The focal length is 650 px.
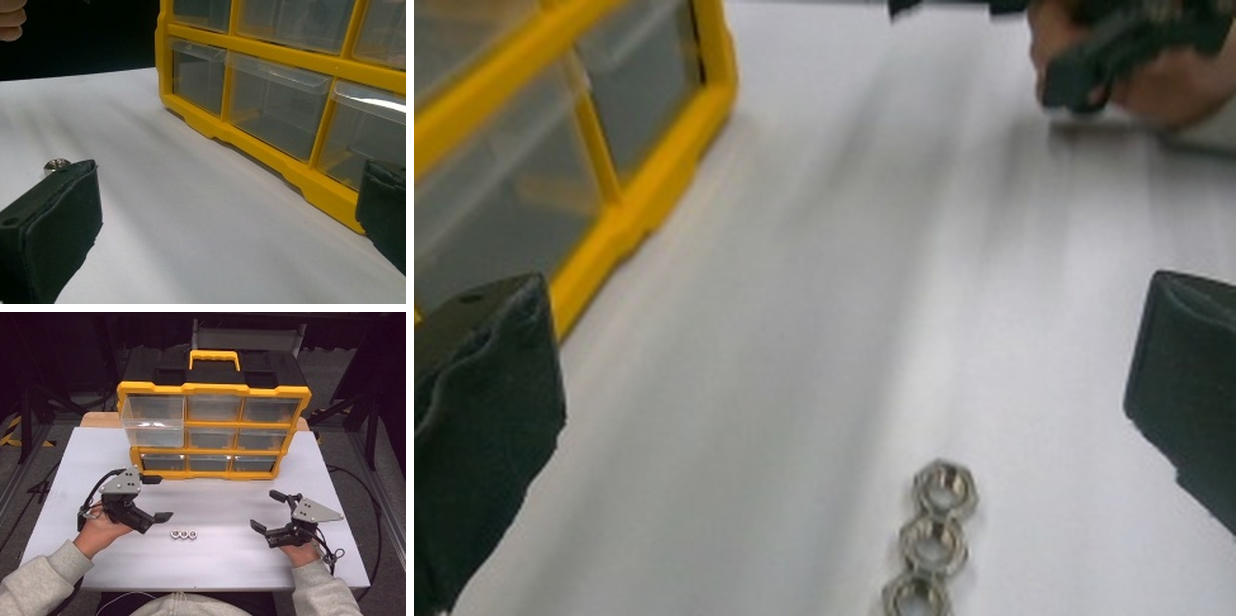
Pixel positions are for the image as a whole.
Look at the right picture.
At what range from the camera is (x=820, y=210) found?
14.09 inches

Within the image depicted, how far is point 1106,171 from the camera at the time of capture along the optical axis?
0.37 m

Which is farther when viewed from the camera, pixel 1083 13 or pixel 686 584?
pixel 1083 13

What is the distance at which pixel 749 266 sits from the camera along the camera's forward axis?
329mm

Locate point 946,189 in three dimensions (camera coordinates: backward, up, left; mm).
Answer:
(-366, 66, -67)

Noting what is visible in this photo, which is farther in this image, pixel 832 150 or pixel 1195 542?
pixel 832 150

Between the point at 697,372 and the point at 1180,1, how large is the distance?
25.0 centimetres

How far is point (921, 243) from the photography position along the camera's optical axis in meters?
0.34

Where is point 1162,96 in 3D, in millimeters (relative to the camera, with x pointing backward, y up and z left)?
(-340, 108, -173)

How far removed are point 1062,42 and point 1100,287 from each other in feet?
0.38

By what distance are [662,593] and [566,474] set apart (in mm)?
64

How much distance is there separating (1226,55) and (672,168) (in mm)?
278

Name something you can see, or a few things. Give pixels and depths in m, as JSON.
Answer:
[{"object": "nuts", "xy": [930, 548], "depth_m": 0.224}]

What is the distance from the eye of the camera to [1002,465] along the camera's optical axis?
25.0cm

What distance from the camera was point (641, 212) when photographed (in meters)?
0.33

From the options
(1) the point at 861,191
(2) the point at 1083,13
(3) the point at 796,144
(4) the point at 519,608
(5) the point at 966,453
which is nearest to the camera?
(4) the point at 519,608

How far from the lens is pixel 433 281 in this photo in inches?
8.62

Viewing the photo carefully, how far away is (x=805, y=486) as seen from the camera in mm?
246
